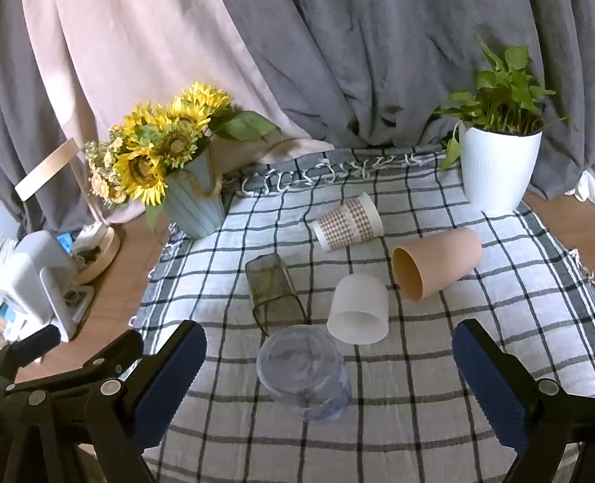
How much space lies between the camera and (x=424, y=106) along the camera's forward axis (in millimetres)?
481

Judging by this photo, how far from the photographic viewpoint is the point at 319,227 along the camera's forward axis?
446 mm

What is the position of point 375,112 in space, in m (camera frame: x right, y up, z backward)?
(0.151, 0.257, -0.555)

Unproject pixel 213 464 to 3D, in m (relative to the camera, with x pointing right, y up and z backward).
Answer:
(-0.103, -0.252, -0.270)

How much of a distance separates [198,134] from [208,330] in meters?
0.286

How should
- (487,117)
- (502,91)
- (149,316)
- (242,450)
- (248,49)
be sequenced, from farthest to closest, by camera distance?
(248,49) → (149,316) → (487,117) → (502,91) → (242,450)

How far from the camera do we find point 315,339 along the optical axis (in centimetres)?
23.6

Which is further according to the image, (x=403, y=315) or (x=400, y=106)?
(x=400, y=106)

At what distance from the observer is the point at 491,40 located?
34.3cm

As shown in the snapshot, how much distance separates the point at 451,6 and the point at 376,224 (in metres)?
0.408

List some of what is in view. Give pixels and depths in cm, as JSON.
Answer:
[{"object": "smoky grey square tumbler", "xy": [274, 292], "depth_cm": 35.1}, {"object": "frosted white cup", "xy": [359, 309], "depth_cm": 30.8}, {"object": "white pot", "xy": [498, 163], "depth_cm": 36.4}, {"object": "checked cloth", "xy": [424, 441], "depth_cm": 23.9}, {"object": "ribbed blue pot", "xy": [195, 206], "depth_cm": 53.7}, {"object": "tan cup", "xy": [436, 262], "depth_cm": 32.8}]

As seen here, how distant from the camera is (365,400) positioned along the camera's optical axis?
29.3cm

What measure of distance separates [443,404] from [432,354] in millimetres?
64

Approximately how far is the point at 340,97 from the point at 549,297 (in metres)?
0.484

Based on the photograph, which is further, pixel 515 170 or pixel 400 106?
pixel 400 106

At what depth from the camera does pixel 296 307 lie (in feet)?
1.347

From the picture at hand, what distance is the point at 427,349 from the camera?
0.314m

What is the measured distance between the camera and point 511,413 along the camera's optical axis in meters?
0.057
